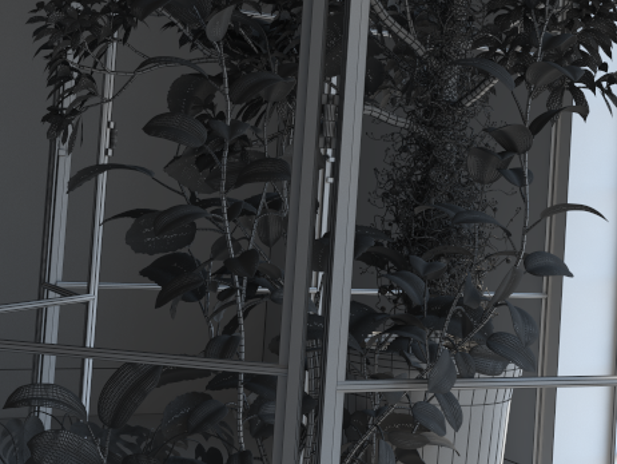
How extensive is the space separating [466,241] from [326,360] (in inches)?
48.6

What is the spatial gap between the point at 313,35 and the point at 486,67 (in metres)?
0.36

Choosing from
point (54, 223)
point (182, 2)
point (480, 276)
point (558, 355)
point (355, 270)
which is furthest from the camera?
point (355, 270)

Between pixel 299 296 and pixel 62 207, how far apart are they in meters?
2.42

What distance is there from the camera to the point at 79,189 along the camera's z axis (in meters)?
8.07

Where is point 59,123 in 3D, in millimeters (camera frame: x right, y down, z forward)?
(-651, -287, 3183)

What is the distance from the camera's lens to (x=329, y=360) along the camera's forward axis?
2.36 metres

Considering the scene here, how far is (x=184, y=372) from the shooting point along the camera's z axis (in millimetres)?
3693

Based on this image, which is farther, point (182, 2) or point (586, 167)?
point (586, 167)

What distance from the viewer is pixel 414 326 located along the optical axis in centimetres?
298

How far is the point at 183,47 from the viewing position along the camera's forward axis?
8.30 metres

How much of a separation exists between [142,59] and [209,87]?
16.0ft

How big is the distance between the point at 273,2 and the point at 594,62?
37.5 inches

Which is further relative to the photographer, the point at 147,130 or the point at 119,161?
the point at 119,161

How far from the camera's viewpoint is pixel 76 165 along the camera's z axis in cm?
805

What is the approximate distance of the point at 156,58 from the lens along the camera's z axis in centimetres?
239

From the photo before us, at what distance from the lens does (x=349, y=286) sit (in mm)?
2379

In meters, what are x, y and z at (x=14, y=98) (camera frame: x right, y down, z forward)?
(-1.90, -0.87, 7.86)

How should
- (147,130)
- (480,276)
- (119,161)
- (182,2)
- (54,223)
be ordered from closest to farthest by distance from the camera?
(182,2) → (147,130) → (480,276) → (54,223) → (119,161)

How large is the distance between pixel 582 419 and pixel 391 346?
2.42 m

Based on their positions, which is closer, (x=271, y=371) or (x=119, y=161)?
(x=271, y=371)

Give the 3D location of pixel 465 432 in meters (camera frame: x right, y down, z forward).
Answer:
(0.44, 0.56, 3.35)

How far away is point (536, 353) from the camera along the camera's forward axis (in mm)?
5605
